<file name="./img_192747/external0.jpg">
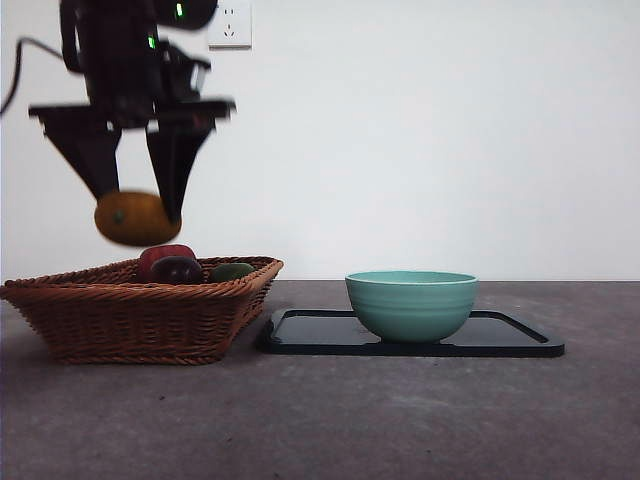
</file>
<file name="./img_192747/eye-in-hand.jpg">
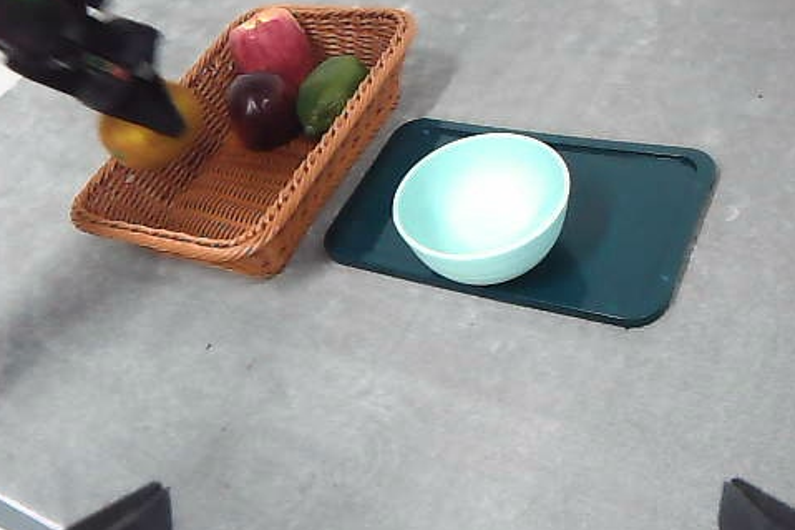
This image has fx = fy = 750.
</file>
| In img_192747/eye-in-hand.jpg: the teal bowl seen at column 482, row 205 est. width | 12.0 centimeters |
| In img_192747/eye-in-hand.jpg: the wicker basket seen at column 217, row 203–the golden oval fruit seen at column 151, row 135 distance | 8.6 centimeters |
